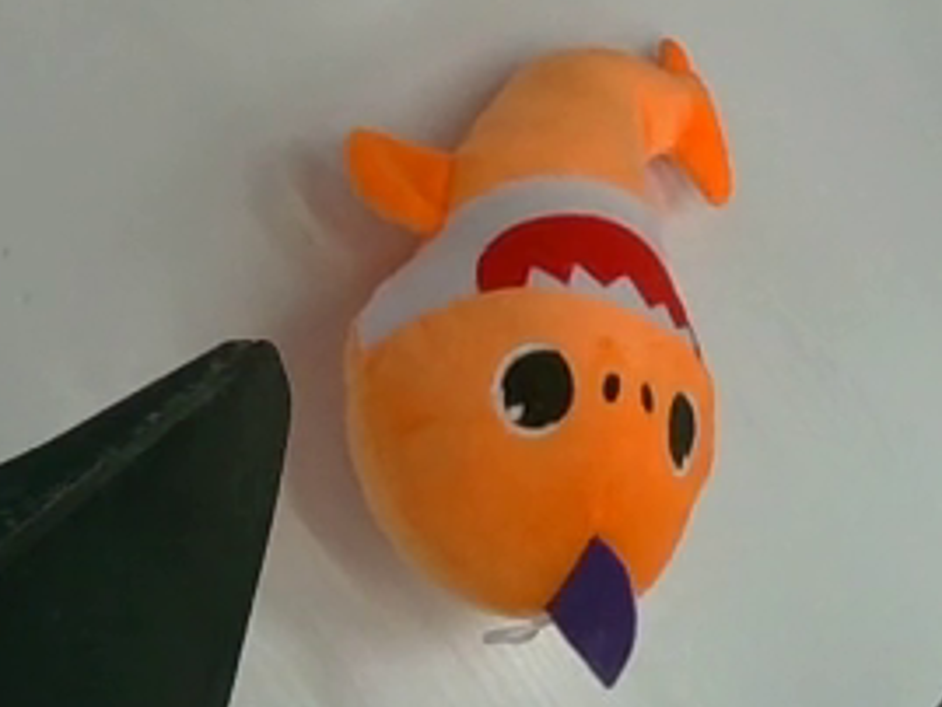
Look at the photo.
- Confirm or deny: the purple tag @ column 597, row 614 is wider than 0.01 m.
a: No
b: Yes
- b
